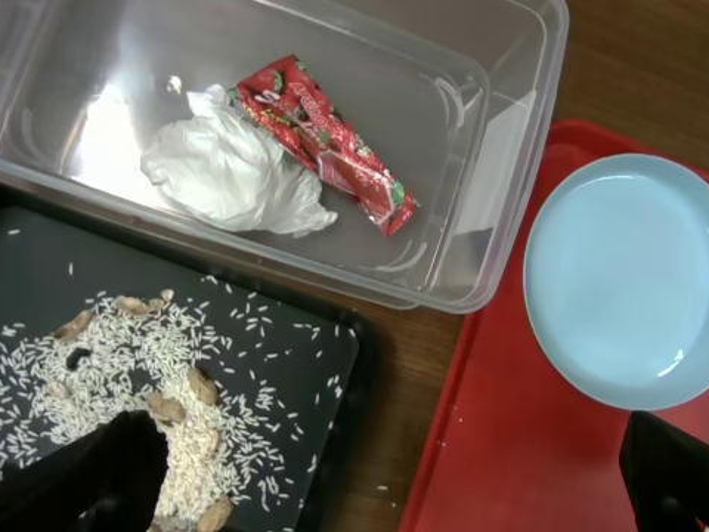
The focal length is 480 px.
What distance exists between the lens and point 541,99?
9.72 inches

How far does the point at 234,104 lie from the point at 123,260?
0.122 metres

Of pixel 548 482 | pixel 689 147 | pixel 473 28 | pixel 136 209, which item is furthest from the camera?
pixel 689 147

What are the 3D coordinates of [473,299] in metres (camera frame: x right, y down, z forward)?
(0.059, 0.016, 0.234)

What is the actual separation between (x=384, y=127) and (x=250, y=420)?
0.218 meters

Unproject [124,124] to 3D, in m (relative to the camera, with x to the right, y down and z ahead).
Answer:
(-0.150, -0.092, 0.326)

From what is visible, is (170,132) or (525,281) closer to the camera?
(170,132)

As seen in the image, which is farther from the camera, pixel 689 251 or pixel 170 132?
pixel 689 251

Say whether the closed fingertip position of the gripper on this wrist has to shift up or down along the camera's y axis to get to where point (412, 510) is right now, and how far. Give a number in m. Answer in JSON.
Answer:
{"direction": "down", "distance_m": 0.131}

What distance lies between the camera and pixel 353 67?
341 millimetres

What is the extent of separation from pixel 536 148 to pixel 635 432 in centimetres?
18.8

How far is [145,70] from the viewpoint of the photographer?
0.330 m

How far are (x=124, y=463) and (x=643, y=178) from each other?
384mm

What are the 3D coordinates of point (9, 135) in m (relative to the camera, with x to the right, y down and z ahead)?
(-0.217, -0.082, 0.319)

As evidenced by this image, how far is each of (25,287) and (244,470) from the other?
0.178m

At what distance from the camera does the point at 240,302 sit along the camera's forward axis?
0.321 metres

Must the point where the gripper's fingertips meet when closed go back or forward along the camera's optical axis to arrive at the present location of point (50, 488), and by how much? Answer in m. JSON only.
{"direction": "back", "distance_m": 0.026}

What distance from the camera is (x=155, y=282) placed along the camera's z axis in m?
0.318

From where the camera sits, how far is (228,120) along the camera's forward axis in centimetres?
29.8

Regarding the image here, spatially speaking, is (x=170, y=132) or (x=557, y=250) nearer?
(x=170, y=132)

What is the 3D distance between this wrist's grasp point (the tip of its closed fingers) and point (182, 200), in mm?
225

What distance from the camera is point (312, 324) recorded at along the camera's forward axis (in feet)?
1.065

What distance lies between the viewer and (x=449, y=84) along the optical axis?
0.346 meters

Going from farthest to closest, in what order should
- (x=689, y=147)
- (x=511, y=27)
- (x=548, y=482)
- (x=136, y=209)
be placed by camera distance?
(x=689, y=147), (x=548, y=482), (x=511, y=27), (x=136, y=209)

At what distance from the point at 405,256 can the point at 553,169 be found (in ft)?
0.433

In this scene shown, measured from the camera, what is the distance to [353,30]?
34.2 centimetres

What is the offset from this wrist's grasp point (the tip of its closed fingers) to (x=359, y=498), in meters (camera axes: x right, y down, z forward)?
(-0.003, 0.122, 0.225)
